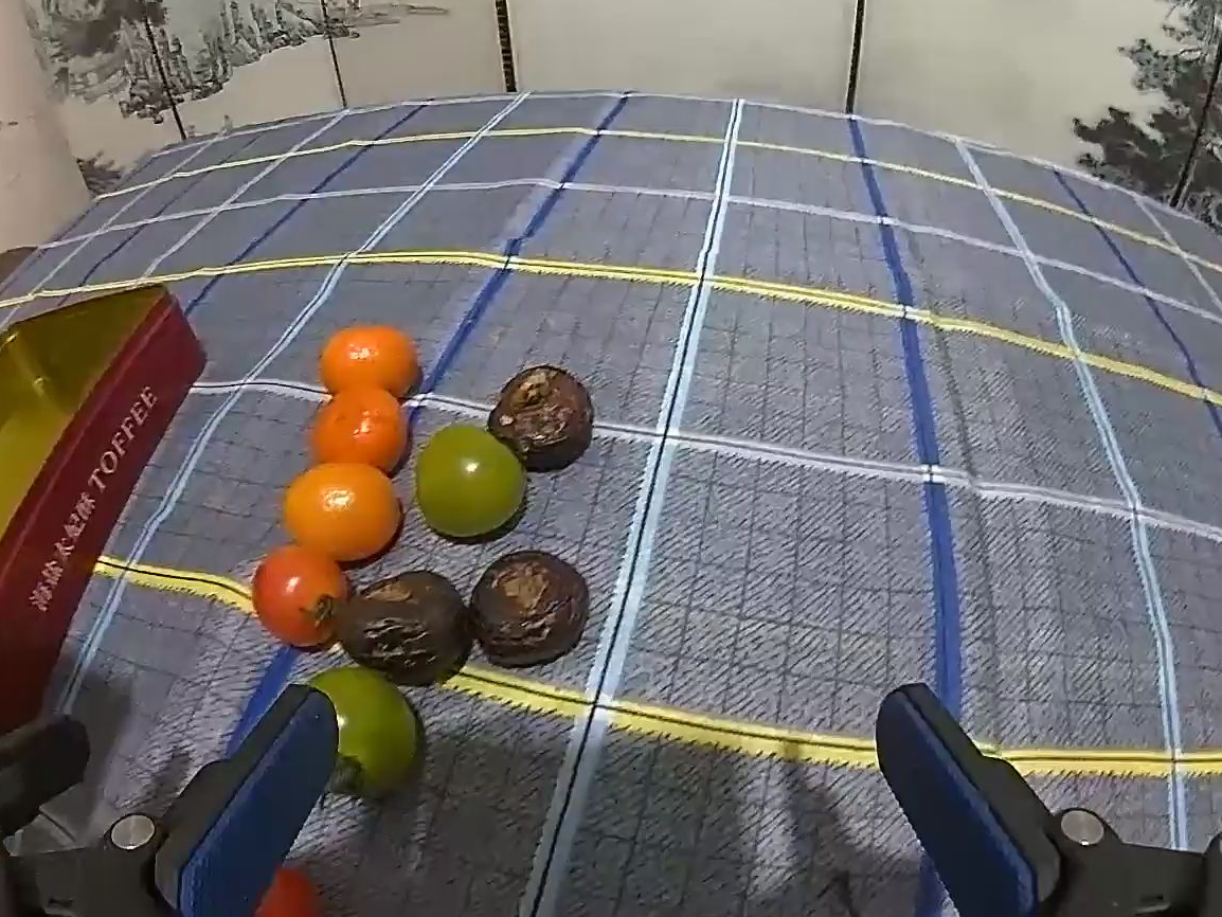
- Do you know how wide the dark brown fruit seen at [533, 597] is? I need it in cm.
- Best guess: 3.3 centimeters.
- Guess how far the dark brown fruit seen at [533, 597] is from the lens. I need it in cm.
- It's about 18.1 centimeters away.
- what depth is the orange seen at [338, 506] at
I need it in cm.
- The depth is 19.7 centimeters.
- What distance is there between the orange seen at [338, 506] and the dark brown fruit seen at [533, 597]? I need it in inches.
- I'd say 2.8 inches.
